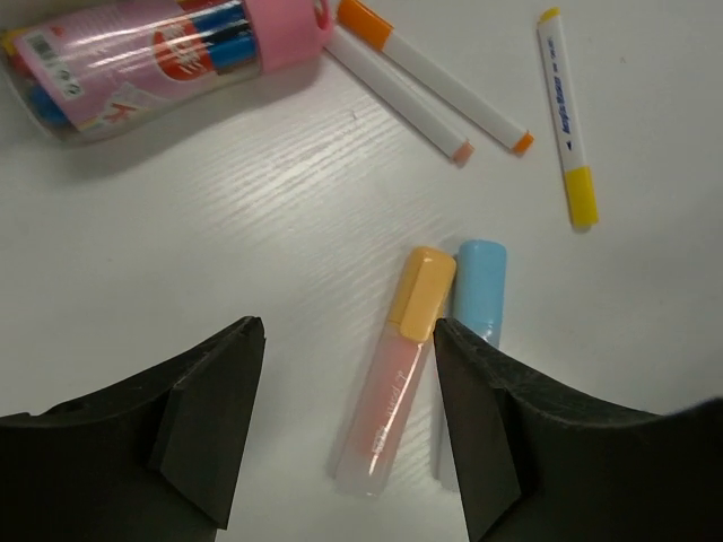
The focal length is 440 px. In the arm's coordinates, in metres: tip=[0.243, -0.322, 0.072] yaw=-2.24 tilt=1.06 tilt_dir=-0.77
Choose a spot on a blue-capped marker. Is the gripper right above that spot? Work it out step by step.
Blue-capped marker: pixel (478, 307)
Going straight down, the gripper lands at: (330, 332)
Gap right in the picture ≈ 0.069 m
Gap up in the picture ≈ 0.011 m
Picture right, in the arm's axes = (cos(yaw), sin(yaw)) = (cos(-2.24), sin(-2.24)) = (-0.620, -0.784)
Picture up, in the arm's axes = (-sin(yaw), cos(yaw)) = (0.784, -0.620)
Move = gap right × picture right + gap up × picture up = 0.069 × (-0.620, -0.784) + 0.011 × (0.784, -0.620) = (-0.034, -0.061) m
Target = tip + move = (0.243, -0.322) + (-0.034, -0.061) = (0.209, -0.383) m
Length of the move = √((-0.034)² + (-0.061)²) = 0.070 m
Lined up (within 0.02 m)? 0.070 ≥ 0.02, so no
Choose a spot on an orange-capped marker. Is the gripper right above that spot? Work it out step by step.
Orange-capped marker: pixel (355, 16)
Going straight down, the gripper lands at: (330, 332)
Gap right in the picture ≈ 0.010 m
Gap up in the picture ≈ 0.160 m
Picture right, in the arm's axes = (cos(yaw), sin(yaw)) = (cos(-2.24), sin(-2.24)) = (-0.620, -0.784)
Picture up, in the arm's axes = (-sin(yaw), cos(yaw)) = (0.784, -0.620)
Move = gap right × picture right + gap up × picture up = 0.010 × (-0.620, -0.784) + 0.160 × (0.784, -0.620) = (0.119, -0.107) m
Target = tip + move = (0.243, -0.322) + (0.119, -0.107) = (0.362, -0.429) m
Length of the move = √(0.119² + (-0.107)²) = 0.160 m
Lined up (within 0.02 m)? 0.160 ≥ 0.02, so no
